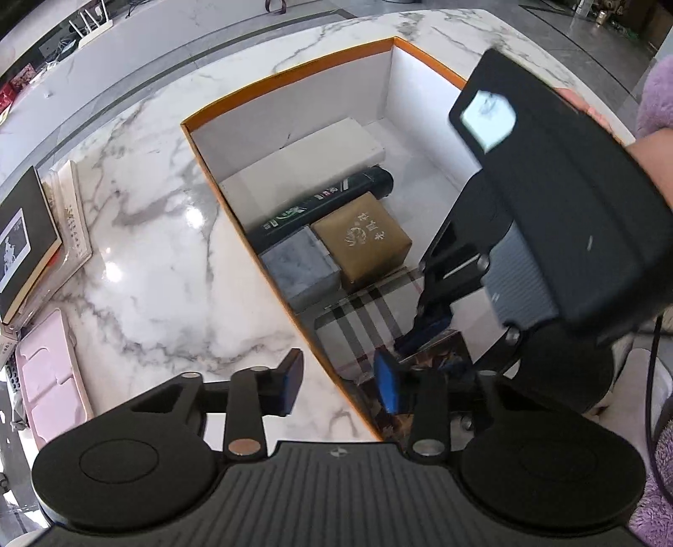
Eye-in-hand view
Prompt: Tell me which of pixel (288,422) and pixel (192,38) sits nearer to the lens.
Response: pixel (288,422)

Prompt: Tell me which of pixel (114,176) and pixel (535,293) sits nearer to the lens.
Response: pixel (535,293)

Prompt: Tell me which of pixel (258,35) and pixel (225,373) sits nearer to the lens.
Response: pixel (225,373)

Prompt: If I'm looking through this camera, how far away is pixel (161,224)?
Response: 29.7 centimeters

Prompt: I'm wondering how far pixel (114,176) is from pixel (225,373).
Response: 30.4 centimeters

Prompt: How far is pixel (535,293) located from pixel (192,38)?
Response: 171.9 centimeters

